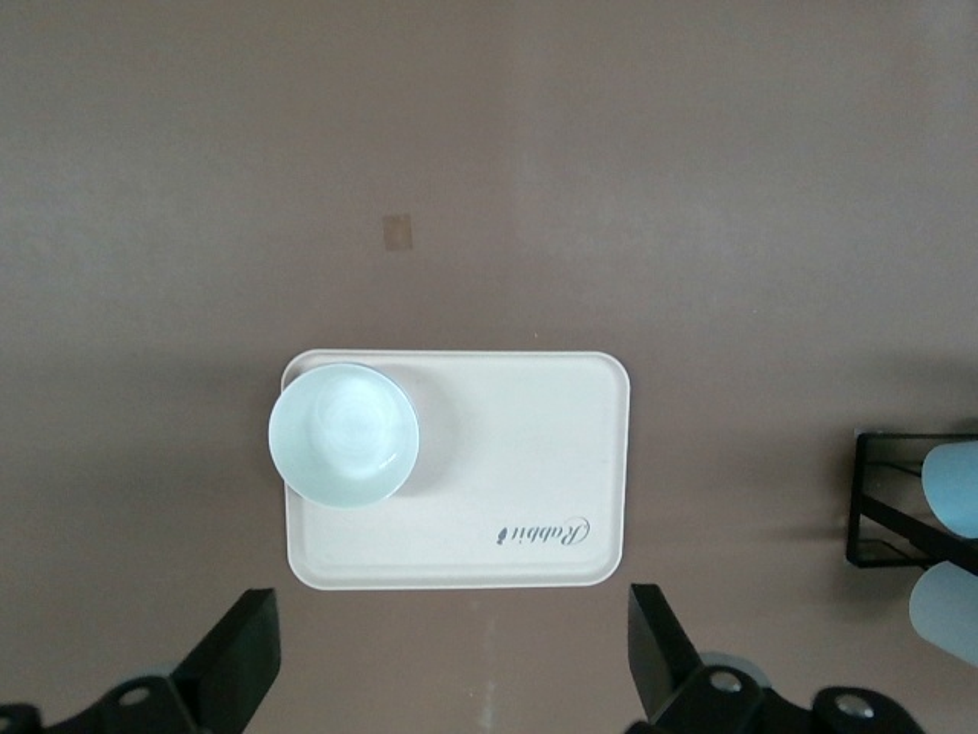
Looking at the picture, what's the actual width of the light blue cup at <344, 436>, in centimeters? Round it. 12 cm
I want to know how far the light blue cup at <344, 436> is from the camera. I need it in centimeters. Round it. 51 cm
